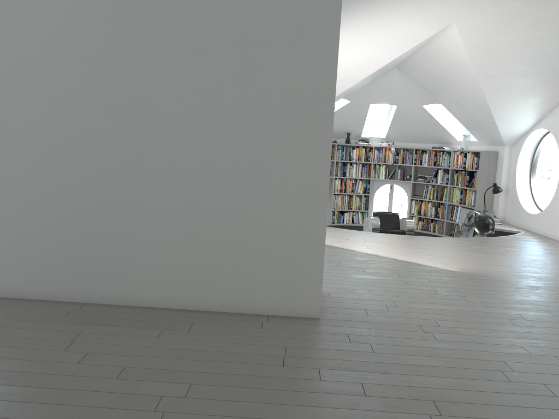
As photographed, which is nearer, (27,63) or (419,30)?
(27,63)

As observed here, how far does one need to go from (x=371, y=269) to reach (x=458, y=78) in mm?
4259

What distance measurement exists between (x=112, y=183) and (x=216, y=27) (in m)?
1.28

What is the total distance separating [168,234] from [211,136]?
748mm

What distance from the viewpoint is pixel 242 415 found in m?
2.13

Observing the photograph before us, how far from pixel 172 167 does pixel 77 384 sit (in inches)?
59.8

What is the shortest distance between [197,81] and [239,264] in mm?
1295

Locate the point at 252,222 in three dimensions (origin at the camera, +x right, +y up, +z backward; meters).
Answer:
(-0.19, -0.19, -3.36)

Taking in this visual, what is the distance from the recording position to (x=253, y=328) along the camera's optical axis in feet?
10.3

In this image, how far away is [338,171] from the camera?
1134 cm

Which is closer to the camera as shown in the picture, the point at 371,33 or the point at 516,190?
the point at 371,33

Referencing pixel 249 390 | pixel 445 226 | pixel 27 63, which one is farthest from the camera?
pixel 445 226

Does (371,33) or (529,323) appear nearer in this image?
(529,323)

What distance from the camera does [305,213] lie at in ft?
11.0

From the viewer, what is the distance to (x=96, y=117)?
3.31 m

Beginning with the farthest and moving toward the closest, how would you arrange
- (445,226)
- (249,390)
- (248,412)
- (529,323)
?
(445,226)
(529,323)
(249,390)
(248,412)

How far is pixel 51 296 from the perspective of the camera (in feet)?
11.3

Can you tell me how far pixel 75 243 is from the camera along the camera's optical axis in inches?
134

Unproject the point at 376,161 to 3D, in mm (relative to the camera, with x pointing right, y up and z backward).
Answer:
(2296, 796, -11400)

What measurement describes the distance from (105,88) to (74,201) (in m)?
0.81

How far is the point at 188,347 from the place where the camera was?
280 centimetres

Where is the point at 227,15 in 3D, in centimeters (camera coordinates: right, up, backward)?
(-35, 120, -323)

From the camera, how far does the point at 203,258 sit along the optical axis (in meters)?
3.39
